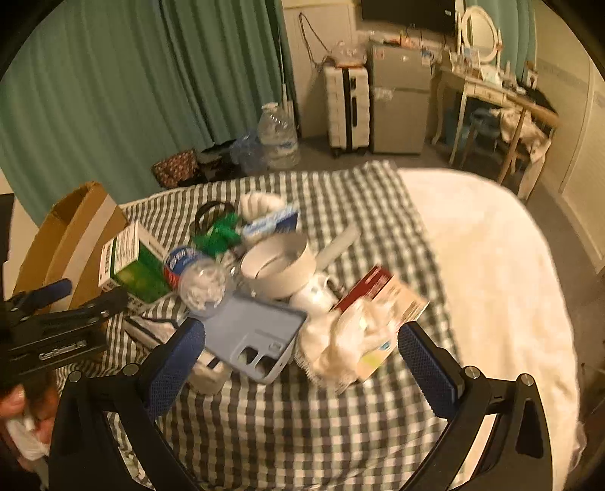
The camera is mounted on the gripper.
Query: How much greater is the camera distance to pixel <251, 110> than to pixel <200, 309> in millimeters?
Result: From the camera, pixel <251, 110> is more distant than pixel <200, 309> by 1422 mm.
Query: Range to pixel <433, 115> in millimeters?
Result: Pixel <433, 115> lies at roughly 1410 mm from the camera.
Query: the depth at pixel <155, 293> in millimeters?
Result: From the lens, pixel <155, 293> is about 267 mm away.
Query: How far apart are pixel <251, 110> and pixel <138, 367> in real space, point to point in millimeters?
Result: Straight-line distance, pixel <251, 110> to pixel <138, 367>: 2062 mm.
